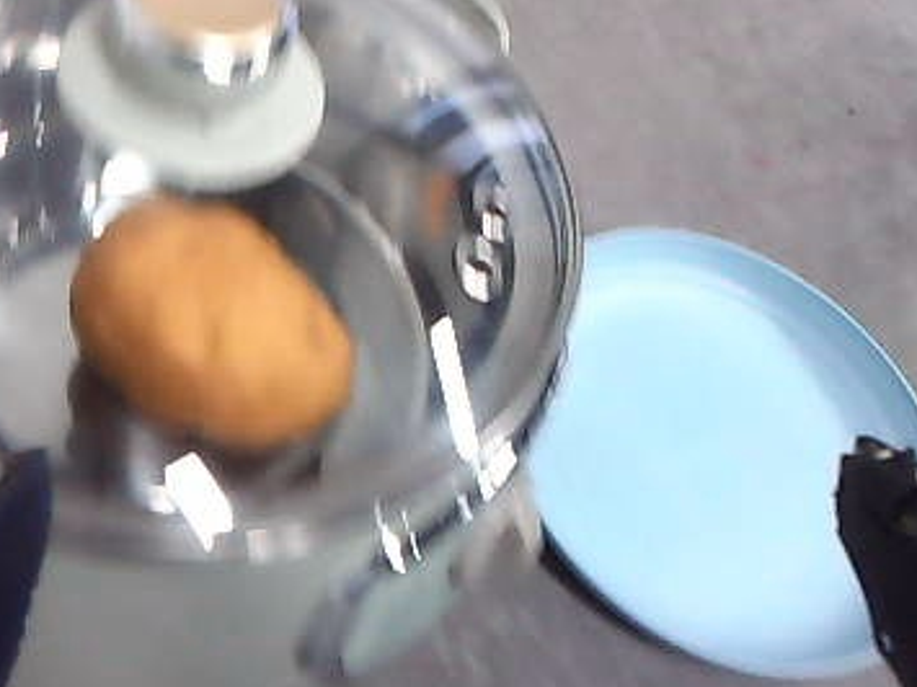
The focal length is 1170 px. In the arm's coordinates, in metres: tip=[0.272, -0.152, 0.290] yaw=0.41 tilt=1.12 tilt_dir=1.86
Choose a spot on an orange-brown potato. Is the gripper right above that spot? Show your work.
Orange-brown potato: at (210, 321)
Spot straight below the gripper: below the image
Error right in the image ≈ -0.032 m
Error up in the image ≈ 0.150 m
Image right, in the arm's axes = (cos(yaw), sin(yaw)) = (cos(0.41), sin(0.41)) = (0.917, 0.399)
Image up, in the arm's axes = (-sin(yaw), cos(yaw)) = (-0.399, 0.917)
Move = error right × image right + error up × image up = -0.032 × (0.917, 0.399) + 0.150 × (-0.399, 0.917) = (-0.089, 0.125) m
Goal = tip + move = (0.272, -0.152) + (-0.089, 0.125) = (0.183, -0.027) m
Length of the move = √((-0.089)² + 0.125²) = 0.153 m
Lined up (within 0.02 m)? 0.153 ≥ 0.02, so no
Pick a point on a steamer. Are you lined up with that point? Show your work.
Steamer: at (125, 603)
Spot straight below the gripper: below the image
Error right in the image ≈ -0.033 m
Error up in the image ≈ -0.020 m (measured in the arm's xy plane; from this camera angle, the point appears above the landing spot)
Image right, in the arm's axes = (cos(yaw), sin(yaw)) = (cos(0.41), sin(0.41)) = (0.917, 0.399)
Image up, in the arm's axes = (-sin(yaw), cos(yaw)) = (-0.399, 0.917)
Move = error right × image right + error up × image up = -0.033 × (0.917, 0.399) + (-0.020) × (-0.399, 0.917) = (-0.022, -0.032) m
Goal = tip + move = (0.272, -0.152) + (-0.022, -0.032) = (0.250, -0.184) m
Length of the move = √((-0.022)² + (-0.032)²) = 0.039 m
Lined up (within 0.02 m)? 0.039 ≥ 0.02, so no
